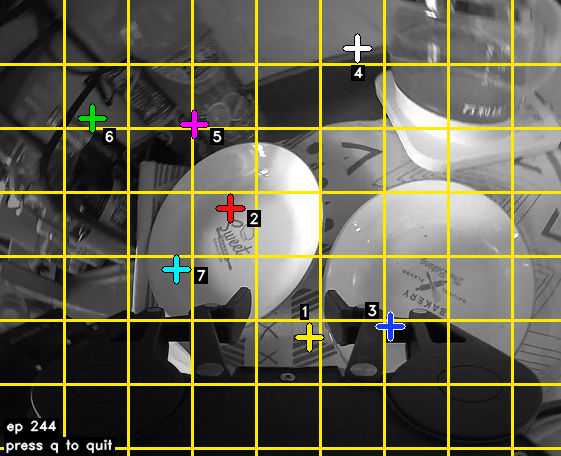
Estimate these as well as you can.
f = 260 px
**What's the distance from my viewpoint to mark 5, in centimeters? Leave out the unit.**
27.2

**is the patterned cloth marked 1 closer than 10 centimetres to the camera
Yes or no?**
No

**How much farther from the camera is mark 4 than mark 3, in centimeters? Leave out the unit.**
18.7

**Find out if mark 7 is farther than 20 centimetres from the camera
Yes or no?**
Yes

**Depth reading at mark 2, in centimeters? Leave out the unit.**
28.3

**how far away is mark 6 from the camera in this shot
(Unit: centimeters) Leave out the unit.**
25.3

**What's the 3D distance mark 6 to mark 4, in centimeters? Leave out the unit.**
36.3

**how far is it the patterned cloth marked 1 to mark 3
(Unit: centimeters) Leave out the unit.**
13.4

